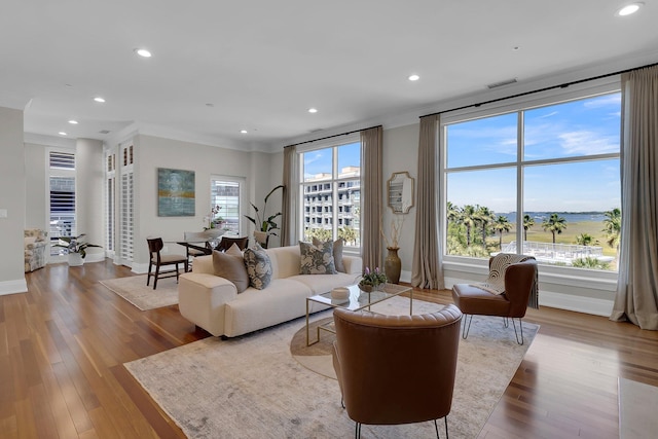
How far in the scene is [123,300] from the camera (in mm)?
4629

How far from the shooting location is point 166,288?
5.32 metres

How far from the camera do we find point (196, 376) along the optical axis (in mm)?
2555

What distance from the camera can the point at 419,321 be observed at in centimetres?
151

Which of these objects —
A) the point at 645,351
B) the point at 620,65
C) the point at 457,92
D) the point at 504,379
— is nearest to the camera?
the point at 504,379

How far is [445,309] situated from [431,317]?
0.17m

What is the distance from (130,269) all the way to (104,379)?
16.9 feet

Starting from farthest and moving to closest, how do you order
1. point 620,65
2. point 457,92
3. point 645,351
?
point 457,92
point 620,65
point 645,351

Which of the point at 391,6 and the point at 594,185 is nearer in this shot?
the point at 391,6

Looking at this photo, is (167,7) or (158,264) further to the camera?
(158,264)

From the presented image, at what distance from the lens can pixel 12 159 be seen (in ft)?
16.2

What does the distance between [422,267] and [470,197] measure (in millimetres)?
1435

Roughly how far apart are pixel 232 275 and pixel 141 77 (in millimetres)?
2994

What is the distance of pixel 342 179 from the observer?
7.14 metres

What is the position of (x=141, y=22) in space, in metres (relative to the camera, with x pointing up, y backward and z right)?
(1.86, -3.01, -1.76)

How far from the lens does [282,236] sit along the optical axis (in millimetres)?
8164

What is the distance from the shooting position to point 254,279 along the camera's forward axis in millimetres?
3688

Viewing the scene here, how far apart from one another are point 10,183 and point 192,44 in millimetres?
4007

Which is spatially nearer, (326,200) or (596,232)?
(596,232)

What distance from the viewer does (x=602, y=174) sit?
13.8 feet

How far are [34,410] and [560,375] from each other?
386 centimetres

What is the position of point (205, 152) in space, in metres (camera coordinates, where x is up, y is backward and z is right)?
(1.60, -7.68, -2.97)

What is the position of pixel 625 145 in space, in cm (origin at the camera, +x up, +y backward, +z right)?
(89, -385, 356)
